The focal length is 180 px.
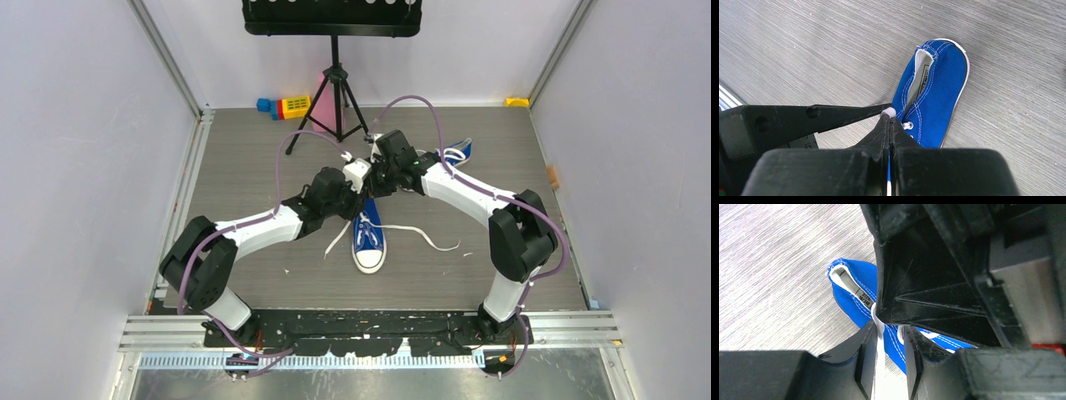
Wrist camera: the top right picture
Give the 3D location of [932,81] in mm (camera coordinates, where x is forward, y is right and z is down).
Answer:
(189, 41, -18)

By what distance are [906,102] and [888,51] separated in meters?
0.093

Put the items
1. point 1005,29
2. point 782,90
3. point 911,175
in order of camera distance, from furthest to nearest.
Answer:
point 782,90, point 1005,29, point 911,175

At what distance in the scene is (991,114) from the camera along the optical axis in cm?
21.2

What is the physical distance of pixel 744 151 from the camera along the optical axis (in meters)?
0.082

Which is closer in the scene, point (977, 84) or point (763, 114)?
point (763, 114)

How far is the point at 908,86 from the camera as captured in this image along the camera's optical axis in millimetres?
184

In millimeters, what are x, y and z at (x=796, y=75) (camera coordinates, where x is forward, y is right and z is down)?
(344, -189, -46)

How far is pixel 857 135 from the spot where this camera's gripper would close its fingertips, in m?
0.183

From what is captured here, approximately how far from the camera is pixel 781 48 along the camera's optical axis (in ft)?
1.133

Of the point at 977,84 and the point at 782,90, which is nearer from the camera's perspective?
the point at 977,84

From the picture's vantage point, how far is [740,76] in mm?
436

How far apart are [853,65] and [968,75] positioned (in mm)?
170

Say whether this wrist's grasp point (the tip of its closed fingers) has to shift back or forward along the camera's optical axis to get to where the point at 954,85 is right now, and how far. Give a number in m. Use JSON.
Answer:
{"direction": "forward", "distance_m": 0.038}

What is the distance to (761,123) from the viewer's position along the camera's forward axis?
0.284 ft

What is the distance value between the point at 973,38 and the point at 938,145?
0.135 metres

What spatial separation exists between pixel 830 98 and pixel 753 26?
9.35 inches

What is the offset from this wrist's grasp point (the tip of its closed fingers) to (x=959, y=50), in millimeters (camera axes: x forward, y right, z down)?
(23, 68, -64)

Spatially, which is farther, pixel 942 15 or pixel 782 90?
pixel 782 90

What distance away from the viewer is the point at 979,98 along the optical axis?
0.213 metres

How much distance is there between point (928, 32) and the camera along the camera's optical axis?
0.722ft

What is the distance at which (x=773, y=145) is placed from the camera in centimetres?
9.0

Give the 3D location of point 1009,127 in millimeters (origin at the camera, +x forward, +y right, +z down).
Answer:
(207, 137, 35)

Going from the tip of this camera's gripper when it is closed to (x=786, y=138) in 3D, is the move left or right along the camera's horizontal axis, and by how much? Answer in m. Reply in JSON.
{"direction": "left", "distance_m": 0.056}

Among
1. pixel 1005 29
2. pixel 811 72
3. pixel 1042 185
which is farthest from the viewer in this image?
pixel 811 72

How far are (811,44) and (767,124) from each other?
0.259 m

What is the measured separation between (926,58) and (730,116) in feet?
0.452
